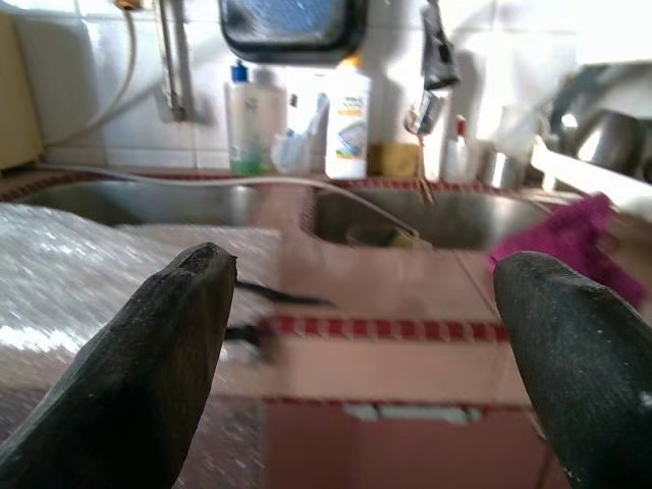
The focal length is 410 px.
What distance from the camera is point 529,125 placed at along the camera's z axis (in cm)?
73.1

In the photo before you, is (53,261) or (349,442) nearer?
(53,261)

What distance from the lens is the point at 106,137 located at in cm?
83.5

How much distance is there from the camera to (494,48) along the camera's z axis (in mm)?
751

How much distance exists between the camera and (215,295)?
0.09 meters

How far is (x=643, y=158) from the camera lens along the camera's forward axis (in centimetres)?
60.9

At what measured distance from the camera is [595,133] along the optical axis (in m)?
0.63

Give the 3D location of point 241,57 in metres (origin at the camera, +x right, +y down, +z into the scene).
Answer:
(-0.152, -0.341, 0.765)

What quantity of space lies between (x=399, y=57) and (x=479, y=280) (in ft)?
1.70

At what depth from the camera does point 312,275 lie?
1.337 ft

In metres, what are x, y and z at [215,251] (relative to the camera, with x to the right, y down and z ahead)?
(-0.025, 0.003, 0.096)

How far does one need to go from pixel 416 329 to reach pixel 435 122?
51.5 centimetres

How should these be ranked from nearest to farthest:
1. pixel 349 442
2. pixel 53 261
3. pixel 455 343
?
pixel 455 343
pixel 53 261
pixel 349 442

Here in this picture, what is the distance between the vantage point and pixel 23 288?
0.34 m

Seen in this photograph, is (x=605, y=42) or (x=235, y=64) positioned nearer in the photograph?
(x=605, y=42)

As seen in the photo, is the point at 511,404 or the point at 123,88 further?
the point at 123,88

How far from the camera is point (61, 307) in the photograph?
1.082 feet

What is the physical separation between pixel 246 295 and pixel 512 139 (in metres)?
0.62

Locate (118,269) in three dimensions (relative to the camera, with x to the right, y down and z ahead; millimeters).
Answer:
(-182, 27, 364)

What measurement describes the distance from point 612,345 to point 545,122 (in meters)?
0.77

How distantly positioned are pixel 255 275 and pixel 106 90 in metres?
0.65

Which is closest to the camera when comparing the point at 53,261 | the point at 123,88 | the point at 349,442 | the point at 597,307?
the point at 597,307

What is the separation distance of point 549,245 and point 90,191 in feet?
2.53
